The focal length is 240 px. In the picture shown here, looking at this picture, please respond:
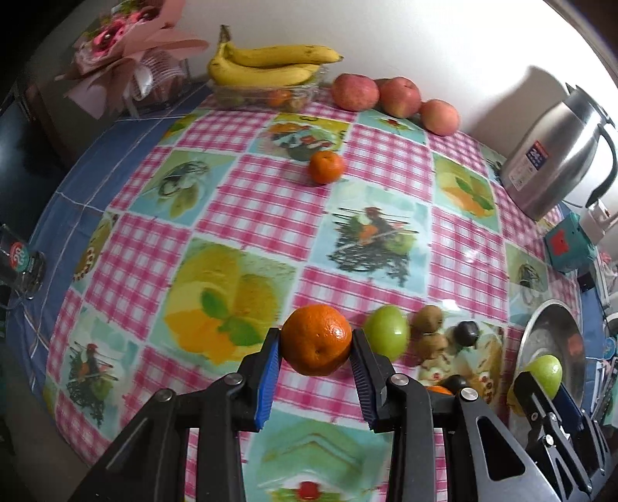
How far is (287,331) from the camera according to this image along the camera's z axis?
11.0 cm

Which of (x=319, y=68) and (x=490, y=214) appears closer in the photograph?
(x=490, y=214)

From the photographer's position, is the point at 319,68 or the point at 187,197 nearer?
the point at 187,197

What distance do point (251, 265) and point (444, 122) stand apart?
37.8 centimetres

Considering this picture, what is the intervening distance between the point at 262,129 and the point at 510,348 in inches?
17.02

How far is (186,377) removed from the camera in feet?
0.560

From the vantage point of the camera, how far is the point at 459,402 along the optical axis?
0.061 metres

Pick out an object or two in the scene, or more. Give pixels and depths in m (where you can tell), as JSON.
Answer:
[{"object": "clear container", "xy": [252, 98]}, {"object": "lone orange", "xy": [326, 167], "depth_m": 0.231}, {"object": "glass", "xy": [19, 266]}]

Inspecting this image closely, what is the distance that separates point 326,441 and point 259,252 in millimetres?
180

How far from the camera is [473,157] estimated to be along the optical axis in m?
0.317

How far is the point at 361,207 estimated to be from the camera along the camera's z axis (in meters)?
0.248

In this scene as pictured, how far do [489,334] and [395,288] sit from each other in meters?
0.127

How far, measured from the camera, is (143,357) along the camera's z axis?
172 millimetres

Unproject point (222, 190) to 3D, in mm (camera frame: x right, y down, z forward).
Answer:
(-104, -93, 247)

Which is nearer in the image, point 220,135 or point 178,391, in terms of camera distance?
point 178,391

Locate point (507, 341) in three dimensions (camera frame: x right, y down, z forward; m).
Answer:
(0.226, 0.081, 0.198)

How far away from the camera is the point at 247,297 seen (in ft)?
0.667

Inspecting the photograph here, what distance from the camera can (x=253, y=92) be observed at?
28.3cm
